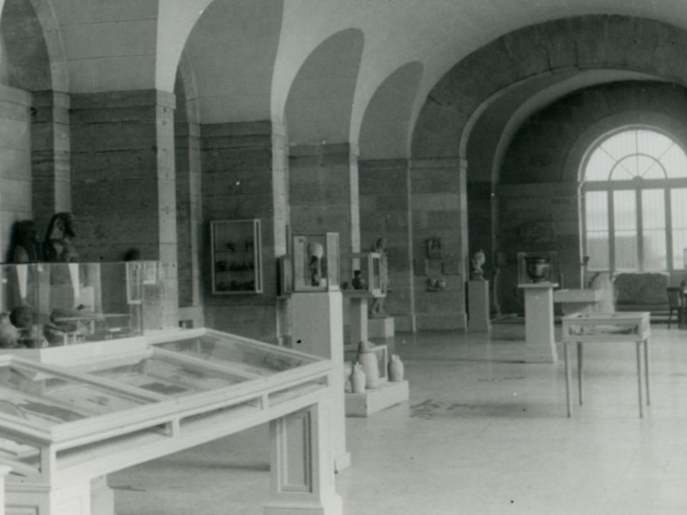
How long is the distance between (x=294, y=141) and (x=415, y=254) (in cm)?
438

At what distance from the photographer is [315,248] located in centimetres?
1026

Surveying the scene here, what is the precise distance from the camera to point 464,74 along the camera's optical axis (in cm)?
2327

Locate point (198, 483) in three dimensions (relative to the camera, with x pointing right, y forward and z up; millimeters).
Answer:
(-1025, 7818, -1598)

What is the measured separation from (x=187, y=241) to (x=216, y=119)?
193cm

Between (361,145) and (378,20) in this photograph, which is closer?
(378,20)

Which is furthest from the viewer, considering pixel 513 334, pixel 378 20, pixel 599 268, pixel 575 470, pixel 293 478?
pixel 599 268

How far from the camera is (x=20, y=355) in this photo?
5036mm

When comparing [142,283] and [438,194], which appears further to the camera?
[438,194]

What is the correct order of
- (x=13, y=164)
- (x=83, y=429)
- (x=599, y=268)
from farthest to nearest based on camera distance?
1. (x=599, y=268)
2. (x=13, y=164)
3. (x=83, y=429)

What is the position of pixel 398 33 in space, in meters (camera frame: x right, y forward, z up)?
(0.97, 19.42, 3.94)

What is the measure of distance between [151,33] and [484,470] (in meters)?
7.24

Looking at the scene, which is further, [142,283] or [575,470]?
[575,470]

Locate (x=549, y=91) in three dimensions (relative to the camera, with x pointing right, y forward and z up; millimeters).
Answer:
(5179, 27739, 4189)

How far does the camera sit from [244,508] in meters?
7.00

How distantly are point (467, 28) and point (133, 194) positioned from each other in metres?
9.80

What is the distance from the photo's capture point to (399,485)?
7.61 metres

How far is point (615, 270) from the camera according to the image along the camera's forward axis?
29379 millimetres

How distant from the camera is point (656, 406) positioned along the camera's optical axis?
11.1m

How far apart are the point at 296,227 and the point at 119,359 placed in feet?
52.7

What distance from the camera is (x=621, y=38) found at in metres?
22.3

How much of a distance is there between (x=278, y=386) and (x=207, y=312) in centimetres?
1197

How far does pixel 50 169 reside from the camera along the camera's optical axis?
1364cm
